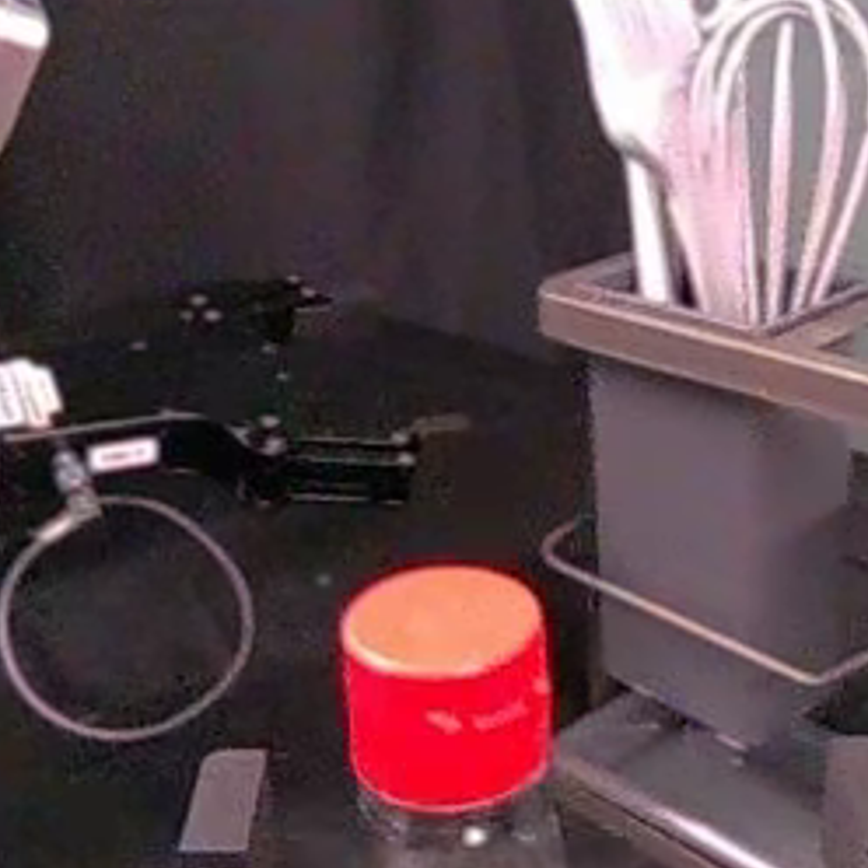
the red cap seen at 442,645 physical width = 28 mm
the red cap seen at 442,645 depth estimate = 192 mm
